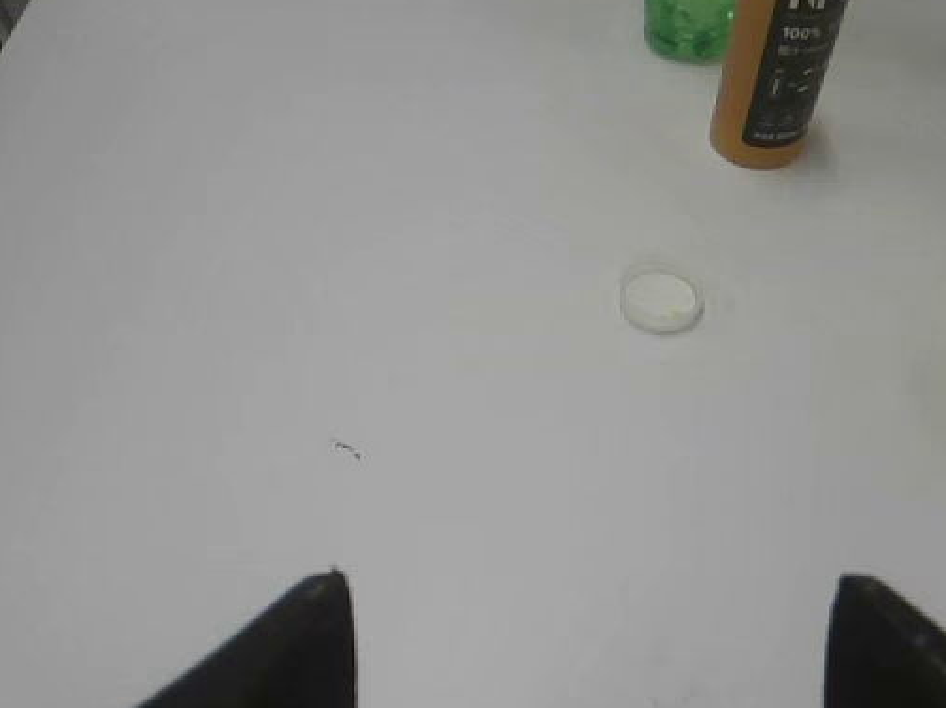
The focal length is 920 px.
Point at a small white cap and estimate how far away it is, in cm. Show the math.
Pixel: (660, 300)
Edges: (620, 301), (703, 301)
Span in the image = 703 − 620 = 83 px
Physical span ≈ 4.0 cm
Depth = focal length × physical span ÷ span in the image = 920 × 4.0 ÷ 83 = 44.3 cm
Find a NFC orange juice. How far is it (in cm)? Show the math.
Pixel: (779, 78)
Edges: (726, 56), (824, 76)
Span in the image = √((824 − 726)² + (76 − 56)²) = 100 px
Physical span ≈ 4.9 cm
Depth = focal length × physical span ÷ span in the image = 920 × 4.9 ÷ 100 = 45.1 cm
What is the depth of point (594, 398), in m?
0.41
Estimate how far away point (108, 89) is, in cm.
49.5
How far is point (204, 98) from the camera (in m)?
0.50
